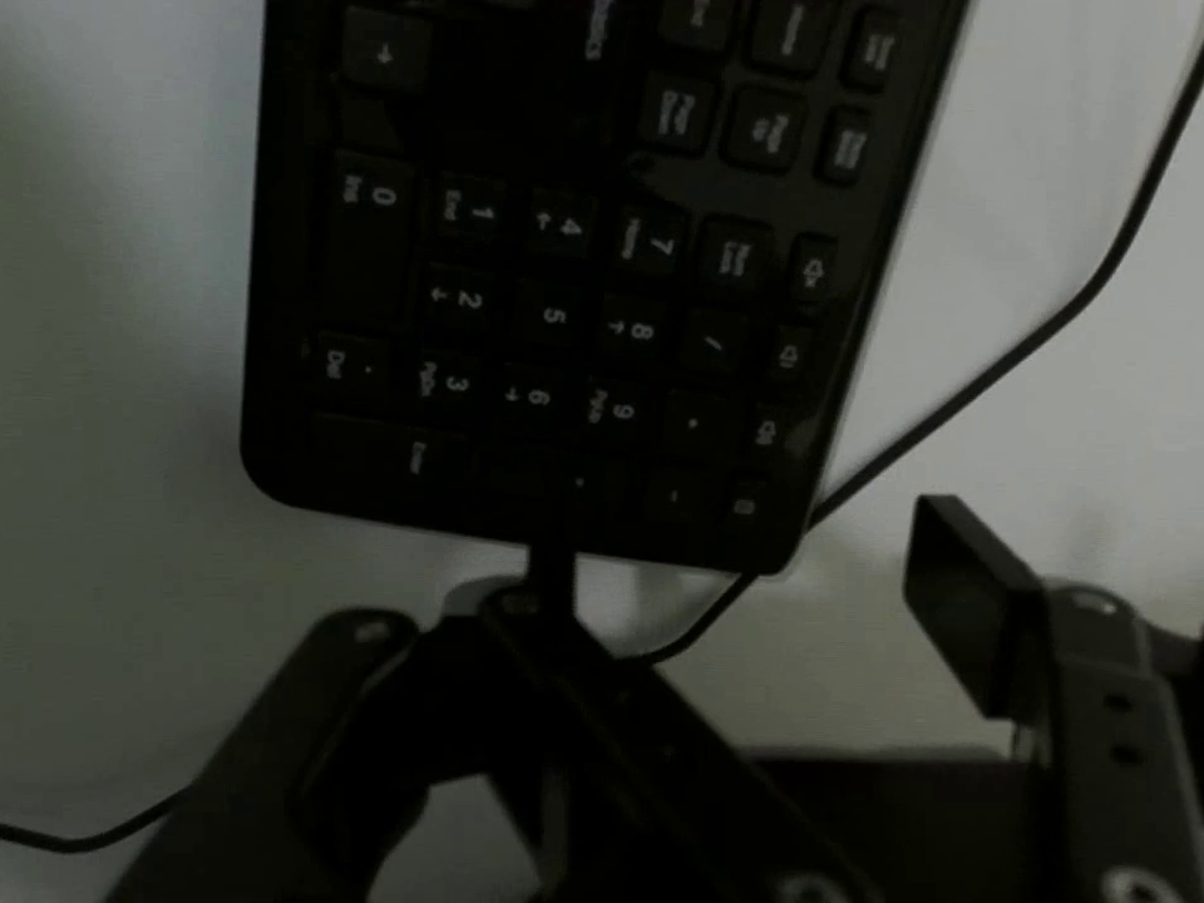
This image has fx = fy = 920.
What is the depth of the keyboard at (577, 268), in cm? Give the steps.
Real span ≈ 13.6 cm
Edge pixels: (253, 249), (878, 287)
Span in the image = √((878 - 253)² + (287 - 249)²) = 626 px
Distance = focal length · real span / span in the image = 920 · 13.6 / 626 = 20.0 cm
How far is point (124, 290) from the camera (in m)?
0.20
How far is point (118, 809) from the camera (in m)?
0.26
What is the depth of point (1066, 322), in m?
0.24
